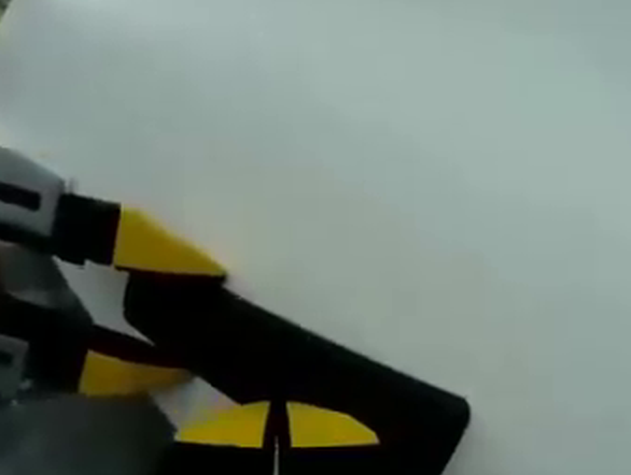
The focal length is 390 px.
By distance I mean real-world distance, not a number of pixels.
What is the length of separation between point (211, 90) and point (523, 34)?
0.15 meters

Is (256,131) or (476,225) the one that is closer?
(476,225)

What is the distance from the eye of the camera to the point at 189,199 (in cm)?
18.4

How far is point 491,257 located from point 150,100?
20.0 cm

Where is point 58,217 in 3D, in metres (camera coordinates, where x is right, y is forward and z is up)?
(-0.085, 0.112, 0.005)

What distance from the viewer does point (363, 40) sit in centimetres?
15.6

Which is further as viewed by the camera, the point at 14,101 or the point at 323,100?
the point at 14,101

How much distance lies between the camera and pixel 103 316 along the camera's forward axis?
19.0 cm

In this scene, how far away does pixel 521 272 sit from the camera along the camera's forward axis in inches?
4.70

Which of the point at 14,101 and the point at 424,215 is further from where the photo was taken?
the point at 14,101

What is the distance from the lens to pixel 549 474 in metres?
0.10

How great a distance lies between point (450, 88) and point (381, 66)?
3.1 cm

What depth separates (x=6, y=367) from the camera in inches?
4.27

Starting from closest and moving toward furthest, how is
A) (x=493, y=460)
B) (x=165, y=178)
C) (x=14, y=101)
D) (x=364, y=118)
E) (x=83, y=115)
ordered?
(x=493, y=460) → (x=364, y=118) → (x=165, y=178) → (x=83, y=115) → (x=14, y=101)

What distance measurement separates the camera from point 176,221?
185mm

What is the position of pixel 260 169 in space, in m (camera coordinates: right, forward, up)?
(-0.024, 0.169, 0.029)

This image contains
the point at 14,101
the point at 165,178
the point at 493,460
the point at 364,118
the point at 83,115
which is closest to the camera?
the point at 493,460

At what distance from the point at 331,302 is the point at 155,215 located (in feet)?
0.34

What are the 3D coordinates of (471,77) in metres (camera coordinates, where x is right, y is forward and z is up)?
(0.061, 0.134, 0.059)

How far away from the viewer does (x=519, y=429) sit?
11.0cm

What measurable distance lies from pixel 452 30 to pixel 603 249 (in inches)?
4.00

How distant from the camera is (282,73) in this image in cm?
17.1
